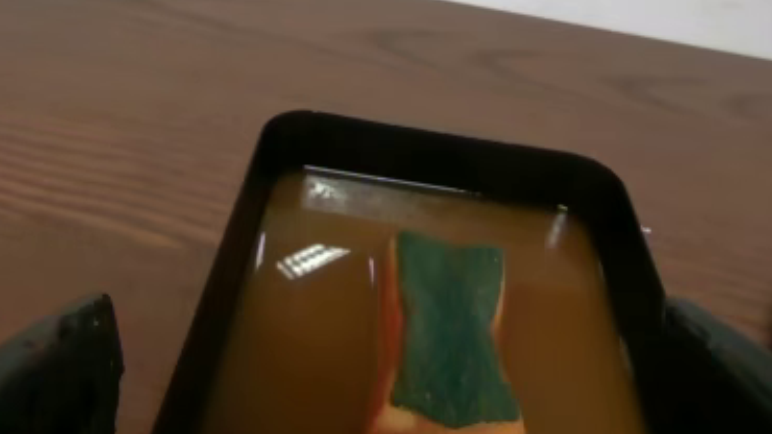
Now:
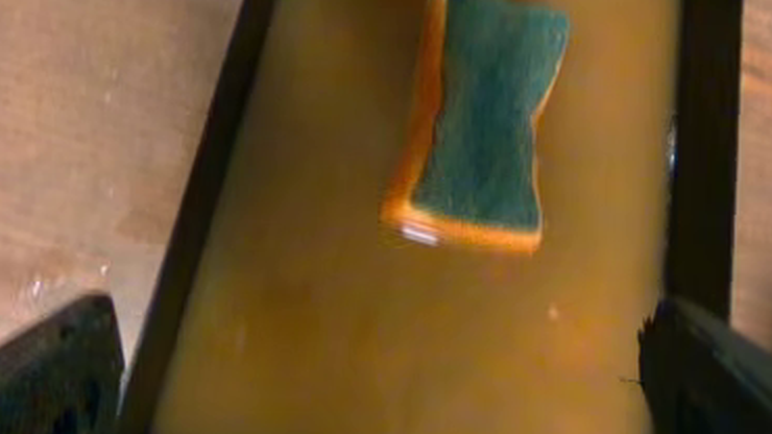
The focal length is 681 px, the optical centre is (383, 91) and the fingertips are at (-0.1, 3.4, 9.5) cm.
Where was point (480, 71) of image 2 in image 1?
[434, 294]
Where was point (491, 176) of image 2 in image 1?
[462, 376]
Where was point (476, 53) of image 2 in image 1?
[428, 281]
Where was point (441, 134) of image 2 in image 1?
[408, 346]
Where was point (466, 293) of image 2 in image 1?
out of view
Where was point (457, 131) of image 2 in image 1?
[423, 342]
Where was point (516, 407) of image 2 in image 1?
out of view
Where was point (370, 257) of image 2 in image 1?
out of view
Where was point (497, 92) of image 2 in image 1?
[453, 308]
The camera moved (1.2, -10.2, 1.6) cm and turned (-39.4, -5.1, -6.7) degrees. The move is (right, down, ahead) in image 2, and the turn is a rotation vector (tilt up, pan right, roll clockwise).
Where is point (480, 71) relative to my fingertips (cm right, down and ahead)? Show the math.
Same point in image 1: (434, 294)
Lens distortion: small
Without the rotation = (434, 294) rotated by (39.4, 5.1, 6.7) degrees = (505, -186)
Shift in y = -186 - 71 = -257 px
Pixels from centre = -186 - 91 = -277 px
Depth = (focal length * move down - pixels from centre * move ahead) / shift = (681 * (-10.2) - (-277) * 1.6) / (-257) = (-6946.2 - (-443.2)) / (-257) = -6503 / (-257) = 25.3 cm
Right of the camera = (x - centre x) * depth / focal length = (480 - 383) * 25.3 / 681 = 3.6 cm
Down from the camera = (y - centre y) * depth / focal length = (71 - 91) * 25.3 / 681 = -0.7 cm
Offset = (right, down, depth) - fingertips = (3.6, -0.7, 25.3) - (-0.1, 3.4, 9.5) = (3.7, -4.1, 15.8) cm
Would closing now pinch that exact spot? no
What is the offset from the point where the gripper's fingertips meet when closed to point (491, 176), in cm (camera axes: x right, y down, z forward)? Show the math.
Same point in image 1: (462, 376)
Lens distortion: small
Without the rotation = (462, 376) rotated by (39.4, 5.1, 6.7) degrees = (517, -101)
Shift in y = -101 - 176 = -277 px
Pixels from centre = -101 - 91 = -192 px
Depth = (focal length * move down - pixels from centre * move ahead) / shift = (681 * (-10.2) - (-192) * 1.6) / (-277) = (-6946.2 - (-307.2)) / (-277) = -6639 / (-277) = 24.0 cm
Right of the camera = (x - centre x) * depth / focal length = (491 - 383) * 24.0 / 681 = 3.8 cm
Down from the camera = (y - centre y) * depth / focal length = (176 - 91) * 24.0 / 681 = 3.0 cm
Offset = (right, down, depth) - fingertips = (3.8, 3.0, 24.0) - (-0.1, 3.4, 9.5) = (3.9, -0.4, 14.5) cm
Would closing now pinch that exact spot? no
